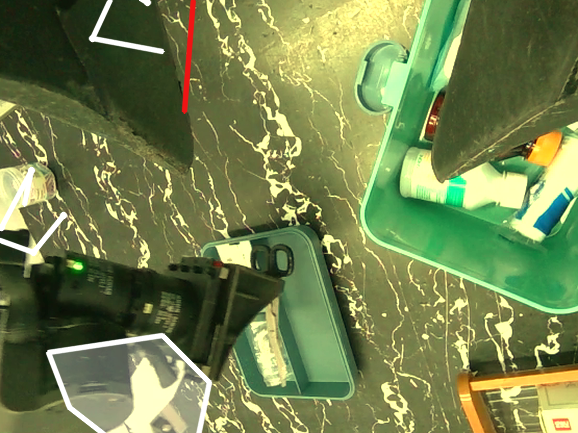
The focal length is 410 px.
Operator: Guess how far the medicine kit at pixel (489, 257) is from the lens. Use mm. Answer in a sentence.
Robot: The scene depth at the medicine kit at pixel (489, 257) is 298 mm.
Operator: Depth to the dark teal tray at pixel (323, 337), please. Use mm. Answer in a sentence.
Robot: The distance between the camera and the dark teal tray at pixel (323, 337) comes out to 490 mm.
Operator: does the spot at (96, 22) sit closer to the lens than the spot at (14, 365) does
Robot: Yes
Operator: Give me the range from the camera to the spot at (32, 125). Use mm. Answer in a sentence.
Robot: The camera is separated from the spot at (32, 125) by 625 mm.
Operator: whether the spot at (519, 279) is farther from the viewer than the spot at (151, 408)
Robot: No
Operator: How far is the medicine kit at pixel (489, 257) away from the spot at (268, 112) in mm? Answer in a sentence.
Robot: Measured in 3D, the distance from the medicine kit at pixel (489, 257) to the spot at (268, 112) is 265 mm.
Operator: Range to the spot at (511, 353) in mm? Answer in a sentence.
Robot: From the lens, the spot at (511, 353) is about 393 mm away.
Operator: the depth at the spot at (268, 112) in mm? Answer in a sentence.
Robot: The spot at (268, 112) appears at a camera distance of 441 mm.
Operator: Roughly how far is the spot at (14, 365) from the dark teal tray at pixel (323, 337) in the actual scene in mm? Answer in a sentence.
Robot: The distance of the spot at (14, 365) from the dark teal tray at pixel (323, 337) is about 332 mm.
